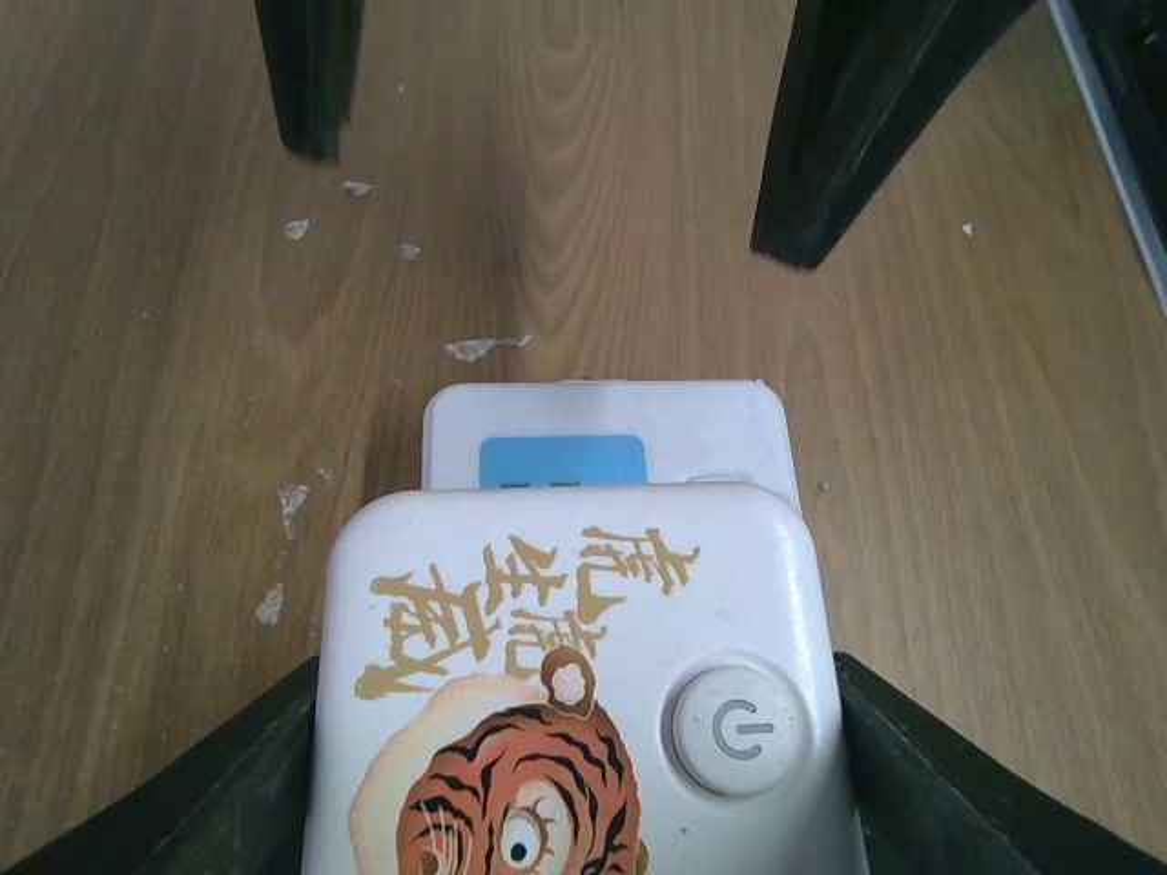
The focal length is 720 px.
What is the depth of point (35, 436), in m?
0.17
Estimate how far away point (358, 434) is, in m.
0.18
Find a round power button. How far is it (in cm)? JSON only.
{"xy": [739, 724], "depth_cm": 7.3}
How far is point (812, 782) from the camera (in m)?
0.07
